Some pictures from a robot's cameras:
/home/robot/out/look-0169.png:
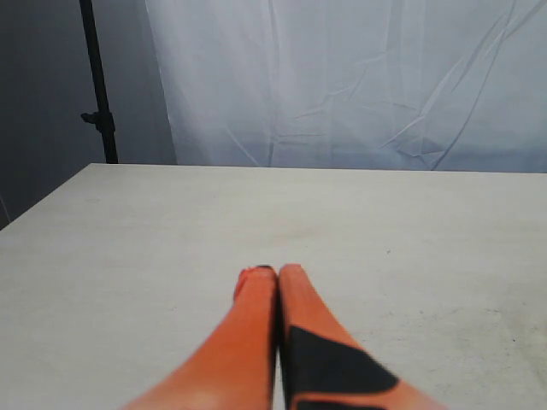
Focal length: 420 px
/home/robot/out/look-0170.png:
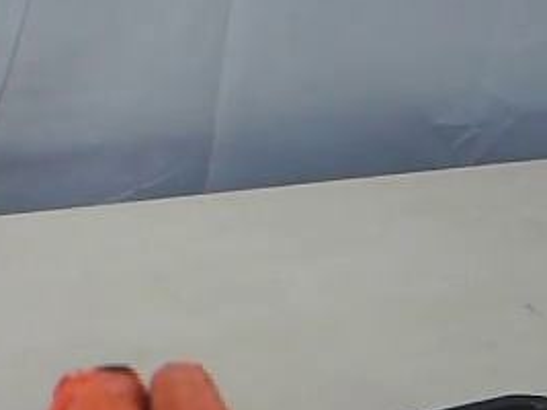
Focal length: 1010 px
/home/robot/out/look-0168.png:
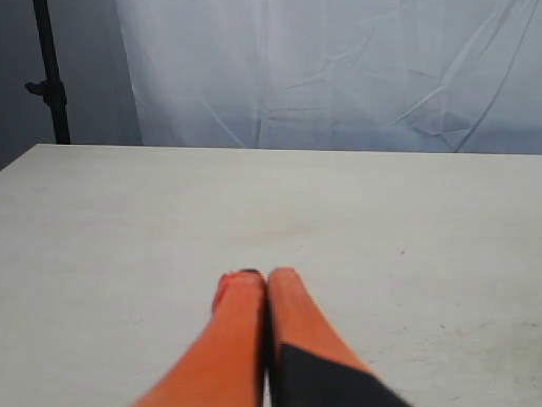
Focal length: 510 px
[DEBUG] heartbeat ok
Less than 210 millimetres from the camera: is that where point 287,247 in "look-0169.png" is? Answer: no
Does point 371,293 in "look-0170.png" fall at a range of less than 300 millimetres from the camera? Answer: no
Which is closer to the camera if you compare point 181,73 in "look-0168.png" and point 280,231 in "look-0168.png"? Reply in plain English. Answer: From the camera's viewpoint, the closer of point 181,73 in "look-0168.png" and point 280,231 in "look-0168.png" is point 280,231 in "look-0168.png".
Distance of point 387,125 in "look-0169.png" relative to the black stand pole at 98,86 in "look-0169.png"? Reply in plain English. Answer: Between the black stand pole at 98,86 in "look-0169.png" and point 387,125 in "look-0169.png", the distance is 499 millimetres.
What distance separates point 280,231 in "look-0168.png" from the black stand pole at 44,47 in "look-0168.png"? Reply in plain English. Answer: The real-world distance between point 280,231 in "look-0168.png" and the black stand pole at 44,47 in "look-0168.png" is approximately 448 millimetres.
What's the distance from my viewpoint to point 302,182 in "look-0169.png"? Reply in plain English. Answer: The distance between the lens and point 302,182 in "look-0169.png" is 644 millimetres.
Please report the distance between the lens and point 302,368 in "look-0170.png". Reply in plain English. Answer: Relative to the camera, point 302,368 in "look-0170.png" sits at a depth of 608 millimetres.
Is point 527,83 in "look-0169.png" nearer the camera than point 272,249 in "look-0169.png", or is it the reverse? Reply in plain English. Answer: Point 527,83 in "look-0169.png" and point 272,249 in "look-0169.png" differ in depth, and the closer of them is point 272,249 in "look-0169.png".
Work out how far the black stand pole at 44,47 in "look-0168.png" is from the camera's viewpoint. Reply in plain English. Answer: Measured from the camera, the black stand pole at 44,47 in "look-0168.png" is 705 millimetres away.
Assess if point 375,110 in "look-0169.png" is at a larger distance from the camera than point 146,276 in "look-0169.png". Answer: yes
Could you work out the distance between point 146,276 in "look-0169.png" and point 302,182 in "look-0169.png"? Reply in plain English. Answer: The 3D distance between point 146,276 in "look-0169.png" and point 302,182 in "look-0169.png" comes to 284 millimetres.
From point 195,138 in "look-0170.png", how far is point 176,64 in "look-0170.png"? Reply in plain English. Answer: A straight line from point 195,138 in "look-0170.png" to point 176,64 in "look-0170.png" would be 72 millimetres long.
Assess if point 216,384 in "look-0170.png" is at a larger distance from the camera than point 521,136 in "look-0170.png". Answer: no
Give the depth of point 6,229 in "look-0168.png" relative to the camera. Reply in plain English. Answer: The camera's distance to point 6,229 in "look-0168.png" comes out to 524 millimetres.
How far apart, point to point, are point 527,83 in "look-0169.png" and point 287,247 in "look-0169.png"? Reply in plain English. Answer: Measured in 3D, the distance from point 527,83 in "look-0169.png" to point 287,247 in "look-0169.png" is 482 millimetres.
